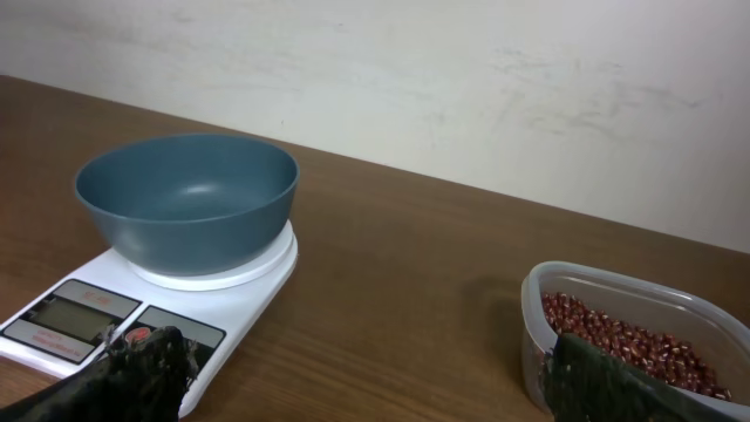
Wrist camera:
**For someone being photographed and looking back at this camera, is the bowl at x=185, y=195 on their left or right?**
right

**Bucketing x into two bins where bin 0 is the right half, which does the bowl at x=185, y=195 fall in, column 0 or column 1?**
column 1

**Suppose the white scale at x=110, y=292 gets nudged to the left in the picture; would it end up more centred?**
no

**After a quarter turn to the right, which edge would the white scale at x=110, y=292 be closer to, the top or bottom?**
top

